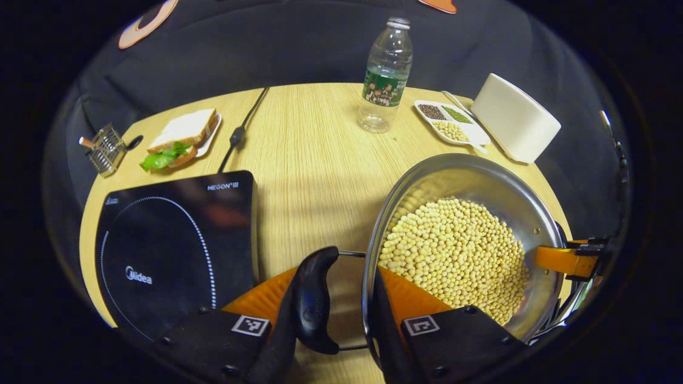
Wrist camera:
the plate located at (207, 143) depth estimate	26.6 cm
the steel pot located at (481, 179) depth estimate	20.5 cm
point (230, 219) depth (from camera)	15.9 cm
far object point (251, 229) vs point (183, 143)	point (183, 143)
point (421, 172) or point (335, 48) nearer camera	point (421, 172)
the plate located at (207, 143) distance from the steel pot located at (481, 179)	42.8 cm
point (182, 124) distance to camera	25.6 cm
